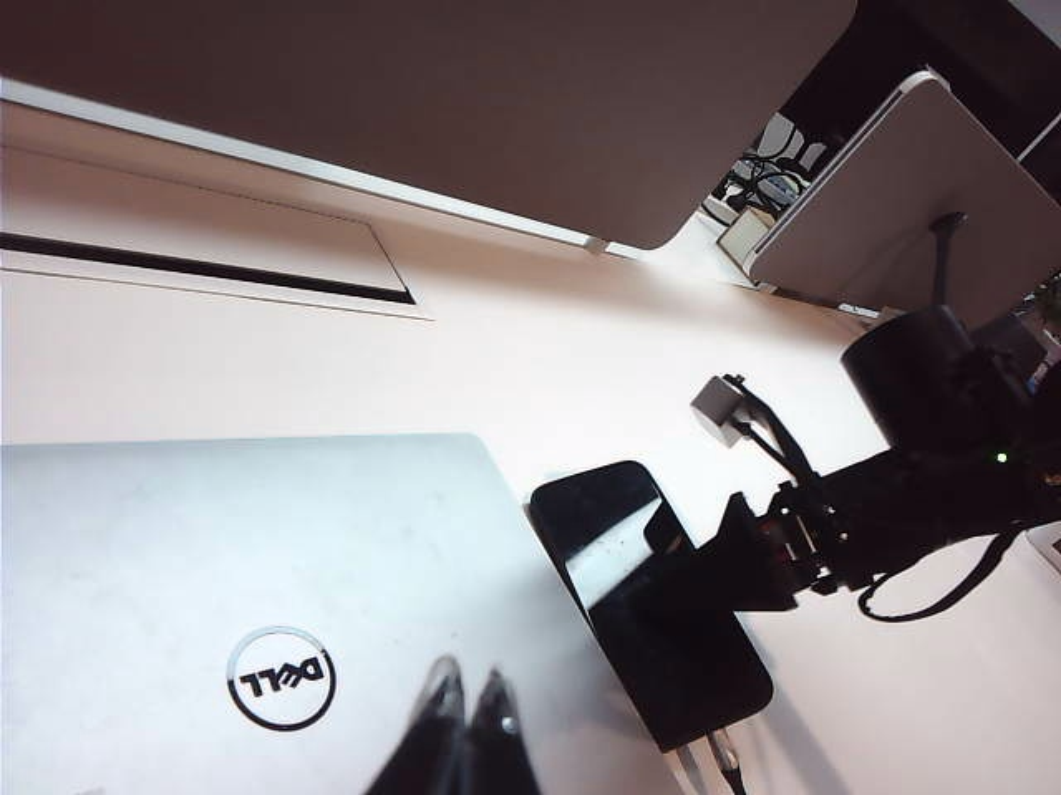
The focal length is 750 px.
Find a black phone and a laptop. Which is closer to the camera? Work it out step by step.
Black phone: pixel (687, 663), depth ≈ 41.6 cm
Laptop: pixel (234, 611), depth ≈ 28.3 cm
Compare the depths: 28.3 < 41.6
Closer to the camera: laptop
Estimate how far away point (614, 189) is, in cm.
74.1
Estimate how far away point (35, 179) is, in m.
0.42
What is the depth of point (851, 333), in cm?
123.5
